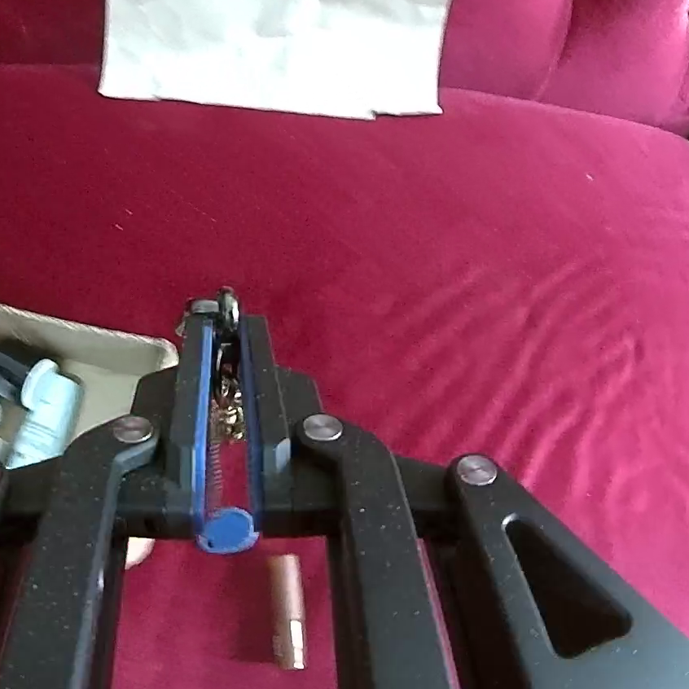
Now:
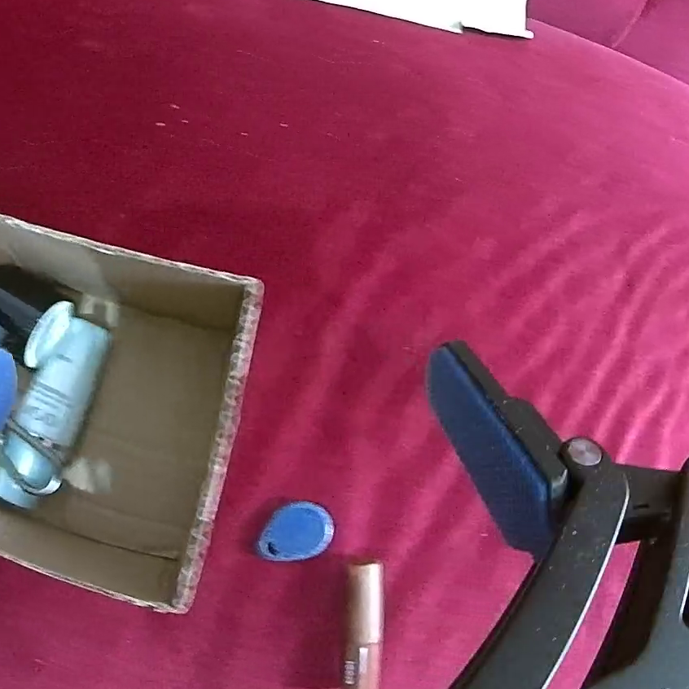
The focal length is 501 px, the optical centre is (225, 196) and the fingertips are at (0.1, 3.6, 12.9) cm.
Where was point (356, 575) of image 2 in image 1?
[275, 564]
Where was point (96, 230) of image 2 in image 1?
[73, 311]
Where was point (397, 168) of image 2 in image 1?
[306, 245]
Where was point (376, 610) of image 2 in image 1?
[296, 593]
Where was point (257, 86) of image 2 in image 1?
[193, 190]
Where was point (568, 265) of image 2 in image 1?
[466, 310]
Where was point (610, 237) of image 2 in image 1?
[508, 281]
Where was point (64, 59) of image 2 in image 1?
[42, 174]
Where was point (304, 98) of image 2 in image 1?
[230, 196]
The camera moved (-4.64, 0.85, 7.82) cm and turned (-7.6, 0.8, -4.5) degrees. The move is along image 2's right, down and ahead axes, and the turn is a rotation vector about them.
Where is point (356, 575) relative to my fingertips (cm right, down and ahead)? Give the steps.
Match in image 1: (275, 564)
Lens distortion: too large to triangulate
Depth by eye ≈ 16.0 cm
Right of the camera ≈ 5.5 cm
Down from the camera ≈ 15.9 cm
Offset = (right, down, depth) − fingertips = (5.5, 15.9, 16.0) − (0.1, 3.6, 12.9) = (5.4, 12.3, 3.1) cm
Between the fingers? no
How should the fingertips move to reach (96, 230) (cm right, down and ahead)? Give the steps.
Match in image 1: (73, 311)
Lens distortion: too large to triangulate
Depth by eye ≈ 25.0 cm
Right of the camera ≈ -6.6 cm
Down from the camera ≈ 1.8 cm
Offset = (right, down, depth) − fingertips = (-6.6, 1.8, 25.0) − (0.1, 3.6, 12.9) = (-6.7, -1.8, 12.1) cm
Between the fingers? no
